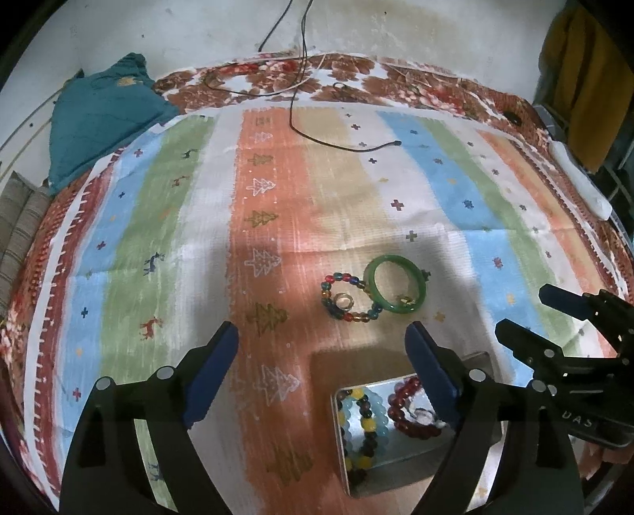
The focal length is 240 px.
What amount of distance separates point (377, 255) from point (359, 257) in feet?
0.07

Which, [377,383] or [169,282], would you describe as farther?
[169,282]

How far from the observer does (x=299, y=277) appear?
26.8 centimetres

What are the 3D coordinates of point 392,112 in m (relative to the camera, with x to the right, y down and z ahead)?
(0.182, -0.384, 0.523)

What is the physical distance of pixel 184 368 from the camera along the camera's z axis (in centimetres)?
7.2

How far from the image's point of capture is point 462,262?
0.955ft

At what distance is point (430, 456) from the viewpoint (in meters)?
0.17

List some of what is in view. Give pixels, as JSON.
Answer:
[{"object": "white bar", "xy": [579, 178]}, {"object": "teal cloth", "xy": [99, 115]}, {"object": "open metal tin", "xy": [337, 416]}, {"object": "green bangle", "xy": [396, 260]}, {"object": "dark red bead bracelet", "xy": [408, 412]}, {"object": "multicoloured bead bracelet", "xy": [345, 275]}]

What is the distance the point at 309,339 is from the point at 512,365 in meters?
0.26

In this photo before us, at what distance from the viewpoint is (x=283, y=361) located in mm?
214

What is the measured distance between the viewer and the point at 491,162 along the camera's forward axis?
1.527 feet

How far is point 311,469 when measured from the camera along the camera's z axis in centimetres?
15.9

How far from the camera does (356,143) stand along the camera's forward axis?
1.368 ft

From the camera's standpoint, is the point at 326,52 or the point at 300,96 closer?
the point at 300,96

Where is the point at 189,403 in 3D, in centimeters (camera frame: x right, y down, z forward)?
(-4.2, 4.6, 6.0)

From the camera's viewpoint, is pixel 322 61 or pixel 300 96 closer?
pixel 300 96

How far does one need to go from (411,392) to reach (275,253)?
21.3cm
